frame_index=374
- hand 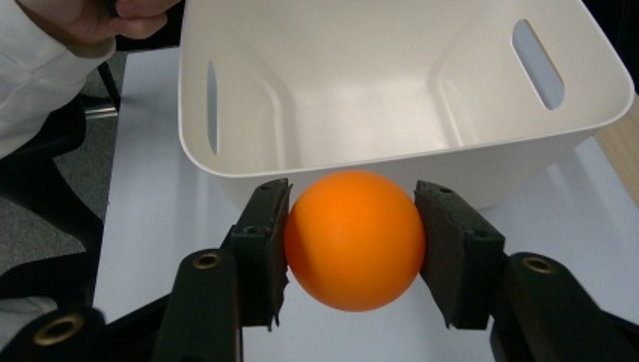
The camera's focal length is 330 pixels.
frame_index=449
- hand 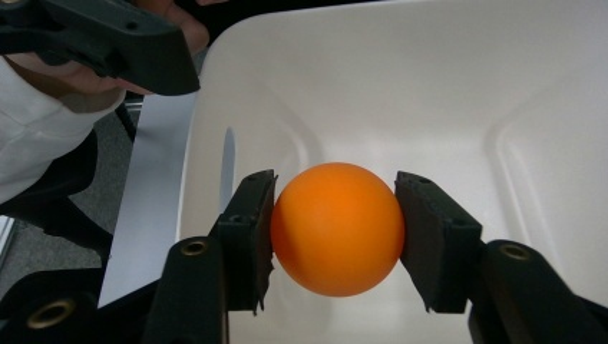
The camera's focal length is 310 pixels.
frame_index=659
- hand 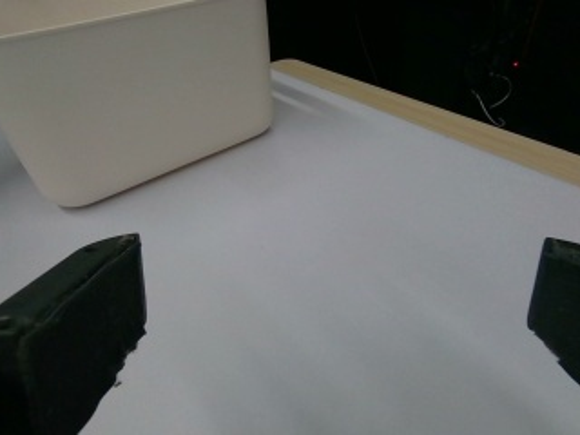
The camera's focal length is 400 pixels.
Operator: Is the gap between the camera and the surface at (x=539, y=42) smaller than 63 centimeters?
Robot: no
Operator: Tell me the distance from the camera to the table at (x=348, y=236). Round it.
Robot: approx. 31 centimeters
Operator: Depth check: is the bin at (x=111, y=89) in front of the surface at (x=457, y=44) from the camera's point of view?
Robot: yes
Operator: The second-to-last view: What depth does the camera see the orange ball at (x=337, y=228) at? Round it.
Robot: approx. 8 centimeters
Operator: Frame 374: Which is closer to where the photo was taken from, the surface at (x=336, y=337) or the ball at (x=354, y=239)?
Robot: the ball at (x=354, y=239)
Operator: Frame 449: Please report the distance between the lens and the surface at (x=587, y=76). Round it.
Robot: approx. 22 centimeters
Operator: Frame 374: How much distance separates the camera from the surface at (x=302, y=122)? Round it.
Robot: approx. 36 centimeters
